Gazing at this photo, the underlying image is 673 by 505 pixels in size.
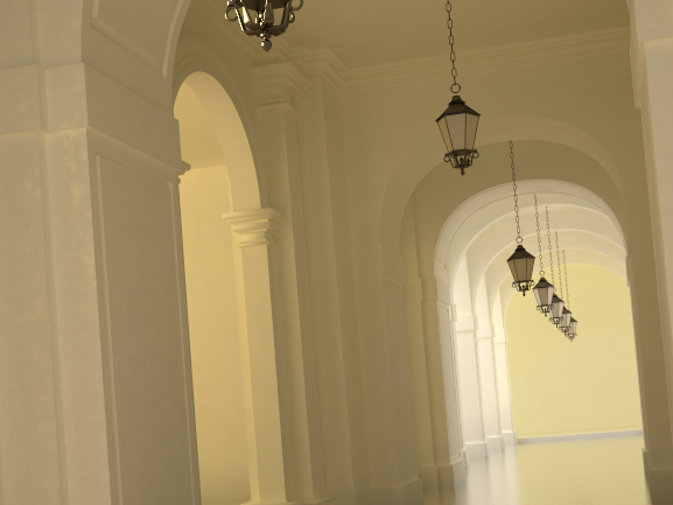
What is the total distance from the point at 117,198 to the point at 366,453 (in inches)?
328

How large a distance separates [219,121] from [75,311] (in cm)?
657

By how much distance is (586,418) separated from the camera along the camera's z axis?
1558 inches

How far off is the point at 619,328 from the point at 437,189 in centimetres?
2247

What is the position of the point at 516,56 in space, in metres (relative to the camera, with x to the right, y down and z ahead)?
(2.58, -2.78, 14.83)

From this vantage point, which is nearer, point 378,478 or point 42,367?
point 42,367

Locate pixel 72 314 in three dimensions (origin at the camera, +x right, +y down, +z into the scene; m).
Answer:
(-1.73, 0.42, 6.83)

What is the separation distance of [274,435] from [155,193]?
230 inches

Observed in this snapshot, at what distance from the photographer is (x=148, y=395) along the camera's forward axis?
288 inches

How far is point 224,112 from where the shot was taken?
12964 mm

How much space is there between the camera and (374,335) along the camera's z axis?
15.0 m

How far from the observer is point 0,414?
6.77 m

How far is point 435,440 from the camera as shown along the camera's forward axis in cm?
1900

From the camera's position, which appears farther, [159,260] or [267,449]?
[267,449]

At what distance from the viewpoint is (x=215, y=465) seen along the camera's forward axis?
20137 mm

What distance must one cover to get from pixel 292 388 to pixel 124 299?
6449mm

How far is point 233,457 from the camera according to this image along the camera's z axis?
2005cm

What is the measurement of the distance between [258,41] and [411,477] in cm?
675

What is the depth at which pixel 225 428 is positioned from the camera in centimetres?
2019

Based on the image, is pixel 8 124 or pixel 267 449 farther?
pixel 267 449

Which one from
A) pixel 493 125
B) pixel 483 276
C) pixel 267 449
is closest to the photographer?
pixel 267 449

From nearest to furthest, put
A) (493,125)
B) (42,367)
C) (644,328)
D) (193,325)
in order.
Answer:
(42,367), (644,328), (493,125), (193,325)

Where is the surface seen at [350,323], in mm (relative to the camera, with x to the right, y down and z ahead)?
(202, 1026, 14651)
